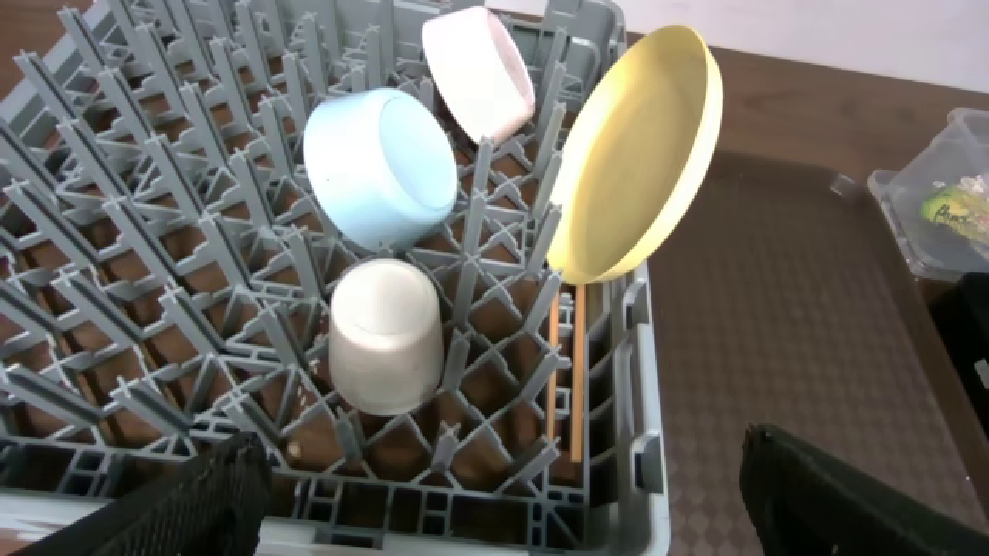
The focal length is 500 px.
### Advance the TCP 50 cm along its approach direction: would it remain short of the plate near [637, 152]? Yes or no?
no

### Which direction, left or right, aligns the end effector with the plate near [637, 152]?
Hmm, right.

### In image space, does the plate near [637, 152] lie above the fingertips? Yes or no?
Yes.

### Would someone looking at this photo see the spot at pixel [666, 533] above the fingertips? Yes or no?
No.

